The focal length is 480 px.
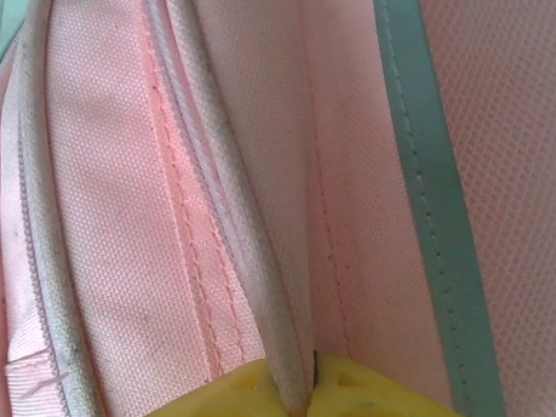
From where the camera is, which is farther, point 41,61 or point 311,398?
point 41,61

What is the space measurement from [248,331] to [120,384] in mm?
31

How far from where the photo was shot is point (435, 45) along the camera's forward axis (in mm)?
106

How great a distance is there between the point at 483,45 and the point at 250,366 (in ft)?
0.278

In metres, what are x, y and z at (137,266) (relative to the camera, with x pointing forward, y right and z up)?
(0.103, -0.030, -0.012)

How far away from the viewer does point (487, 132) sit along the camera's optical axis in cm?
10.4

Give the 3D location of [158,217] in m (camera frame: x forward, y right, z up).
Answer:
(0.104, -0.026, -0.002)

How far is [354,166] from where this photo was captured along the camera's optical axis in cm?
10.8

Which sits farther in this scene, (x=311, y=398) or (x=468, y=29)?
(x=468, y=29)

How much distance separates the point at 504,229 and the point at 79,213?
0.092 meters

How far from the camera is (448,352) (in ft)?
0.325

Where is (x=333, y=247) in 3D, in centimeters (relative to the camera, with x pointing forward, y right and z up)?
(10.6, 1.2, -0.9)

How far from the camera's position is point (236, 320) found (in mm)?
97

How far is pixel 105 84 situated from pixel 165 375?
0.066 meters

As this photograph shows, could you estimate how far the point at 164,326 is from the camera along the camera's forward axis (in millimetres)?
101

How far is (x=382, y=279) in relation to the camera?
10.4 centimetres

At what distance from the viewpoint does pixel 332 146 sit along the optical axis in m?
0.108

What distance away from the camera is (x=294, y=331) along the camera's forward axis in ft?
0.266

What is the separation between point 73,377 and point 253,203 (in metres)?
0.054

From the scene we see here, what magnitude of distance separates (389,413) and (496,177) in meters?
0.059

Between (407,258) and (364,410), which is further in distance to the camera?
(407,258)
